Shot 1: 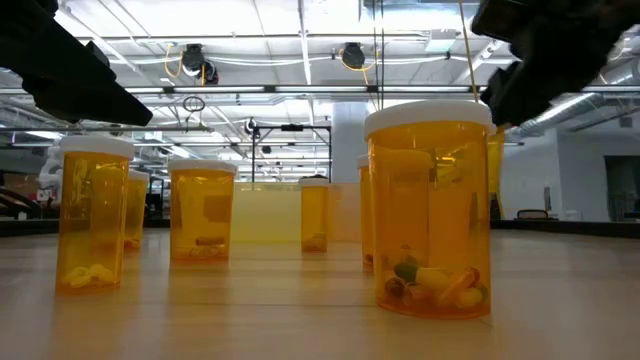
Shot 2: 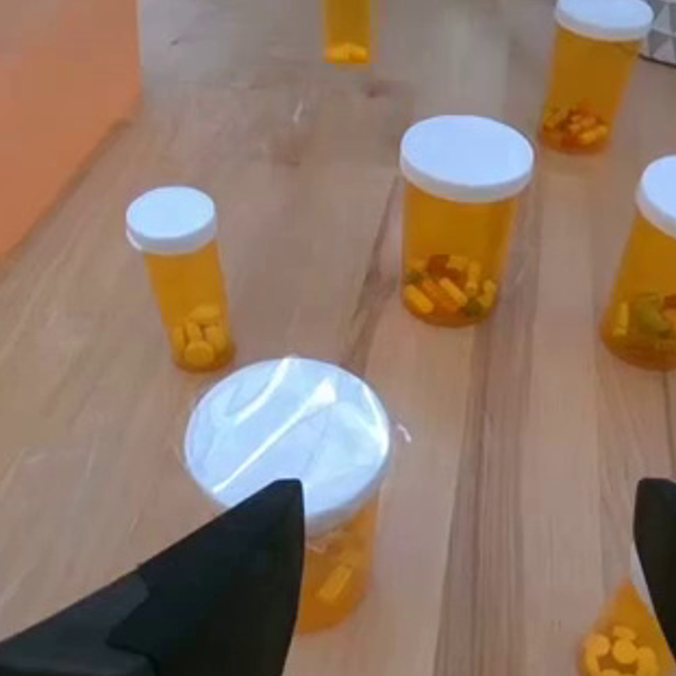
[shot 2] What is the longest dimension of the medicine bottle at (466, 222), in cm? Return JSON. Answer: {"estimate_cm": 7.5}
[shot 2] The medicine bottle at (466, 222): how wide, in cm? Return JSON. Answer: {"estimate_cm": 3.8}
